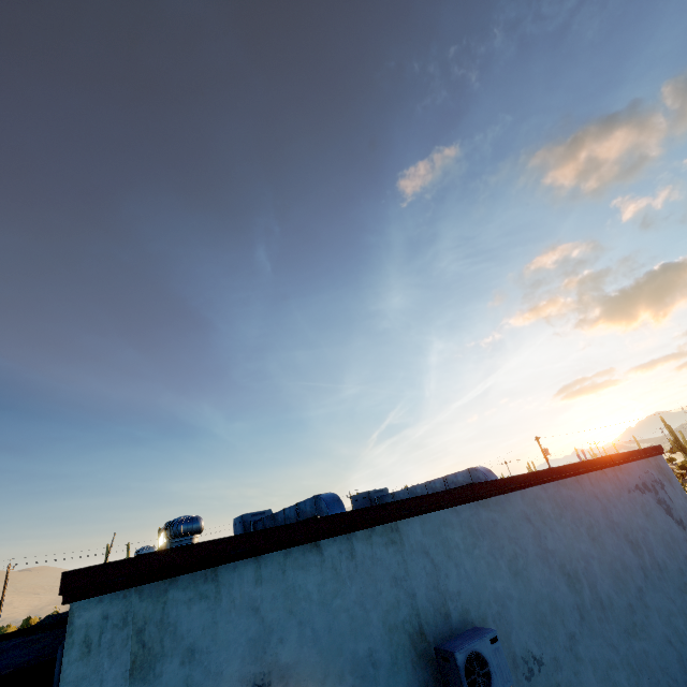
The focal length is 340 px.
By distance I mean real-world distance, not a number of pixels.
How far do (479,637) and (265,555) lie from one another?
2904 mm

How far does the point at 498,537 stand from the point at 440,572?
1428 mm

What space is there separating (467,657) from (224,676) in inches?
113

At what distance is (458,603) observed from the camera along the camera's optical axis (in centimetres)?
482

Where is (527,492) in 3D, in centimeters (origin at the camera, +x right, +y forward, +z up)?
(352, 657, -284)

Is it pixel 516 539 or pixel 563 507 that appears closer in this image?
pixel 516 539

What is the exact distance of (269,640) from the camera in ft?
12.0

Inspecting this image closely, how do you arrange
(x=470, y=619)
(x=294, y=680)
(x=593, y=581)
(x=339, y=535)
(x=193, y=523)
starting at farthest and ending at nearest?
(x=593, y=581), (x=193, y=523), (x=470, y=619), (x=339, y=535), (x=294, y=680)

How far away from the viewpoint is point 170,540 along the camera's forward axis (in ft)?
18.3

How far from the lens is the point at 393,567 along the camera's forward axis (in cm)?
465

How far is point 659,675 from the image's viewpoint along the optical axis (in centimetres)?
584

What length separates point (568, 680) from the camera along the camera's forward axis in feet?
16.5

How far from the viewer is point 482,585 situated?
5.14 m

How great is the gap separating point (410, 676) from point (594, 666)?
11.5ft

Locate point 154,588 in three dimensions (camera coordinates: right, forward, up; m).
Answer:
(-1.89, 3.43, -2.45)

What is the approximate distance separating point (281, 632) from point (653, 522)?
9.02 metres

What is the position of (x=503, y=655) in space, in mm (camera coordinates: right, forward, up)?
(2018, 4320, -3922)

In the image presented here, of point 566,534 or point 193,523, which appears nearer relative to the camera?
point 193,523

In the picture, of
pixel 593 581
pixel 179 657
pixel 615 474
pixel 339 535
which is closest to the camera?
pixel 179 657

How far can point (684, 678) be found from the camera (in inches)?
239

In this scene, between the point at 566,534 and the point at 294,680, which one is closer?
the point at 294,680

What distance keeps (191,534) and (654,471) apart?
37.3ft

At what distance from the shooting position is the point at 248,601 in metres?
3.73
